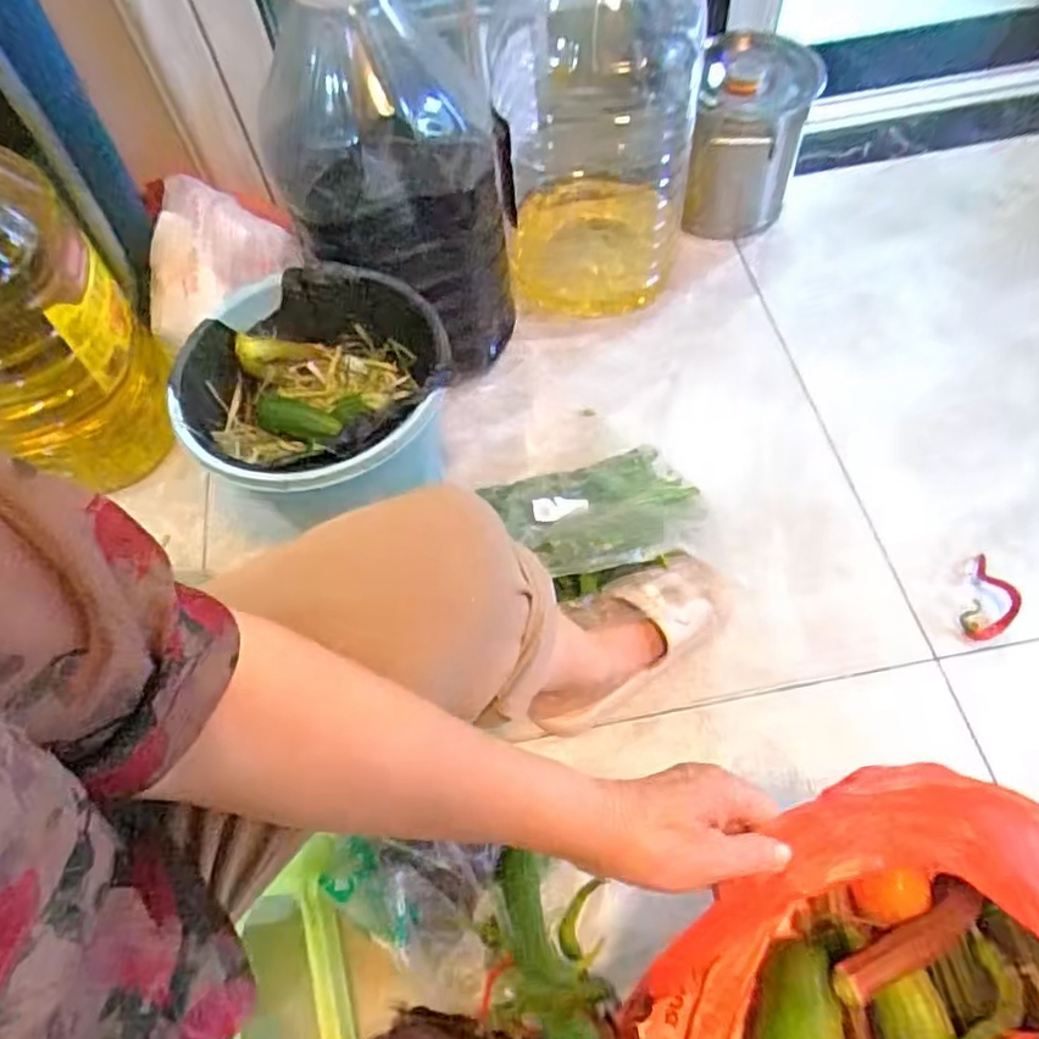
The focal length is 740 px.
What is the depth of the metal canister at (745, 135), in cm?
105.3
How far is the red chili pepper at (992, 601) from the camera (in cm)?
79.4
